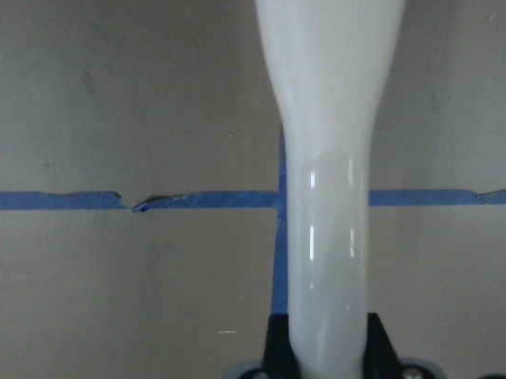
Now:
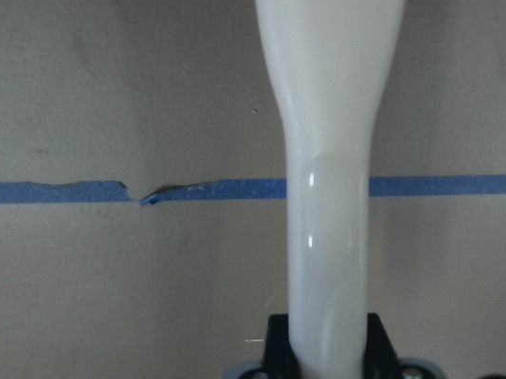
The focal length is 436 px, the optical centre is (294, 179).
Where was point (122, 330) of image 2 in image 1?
[111, 323]
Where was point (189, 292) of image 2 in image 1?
[172, 289]
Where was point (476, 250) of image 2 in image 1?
[417, 252]
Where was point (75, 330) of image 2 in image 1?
[69, 323]
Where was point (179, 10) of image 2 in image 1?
[171, 53]
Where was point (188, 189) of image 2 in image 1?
[174, 199]
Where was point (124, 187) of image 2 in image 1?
[119, 196]
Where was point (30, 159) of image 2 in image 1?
[39, 172]
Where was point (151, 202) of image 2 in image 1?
[141, 209]
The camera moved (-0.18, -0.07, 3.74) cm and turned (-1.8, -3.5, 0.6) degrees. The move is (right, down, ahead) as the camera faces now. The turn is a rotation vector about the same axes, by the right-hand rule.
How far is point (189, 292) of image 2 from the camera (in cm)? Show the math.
Same point in image 1: (172, 289)
Lens distortion: small
Without the rotation = (172, 289) rotated by (1.8, 3.5, -0.6) degrees = (202, 274)
Disparity in y = 274 − 292 = -18 px
Pixels from centre = 274 − 179 = 95 px
Depth = (focal length × move down − pixels from centre × move ahead) / disparity = (436 × (-0.07) − 95 × 3.74) / (-18) = (-30.52 − 355.3) / (-18) = -385.82 / (-18) = 21.4 cm
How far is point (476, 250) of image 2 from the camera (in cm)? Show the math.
Same point in image 1: (417, 252)
Lens distortion: small
Without the rotation = (417, 252) rotated by (1.8, 3.5, -0.6) degrees = (446, 238)
Disparity in x = 446 − 476 = -30 px
Pixels from centre = 446 − 294 = 152 px
Depth = (focal length × move right − pixels from centre × move ahead) / disparity = (436 × (-0.18) − 152 × 3.74) / (-30) = (-78.48 − 568.48) / (-30) = -646.96 / (-30) = 21.6 cm
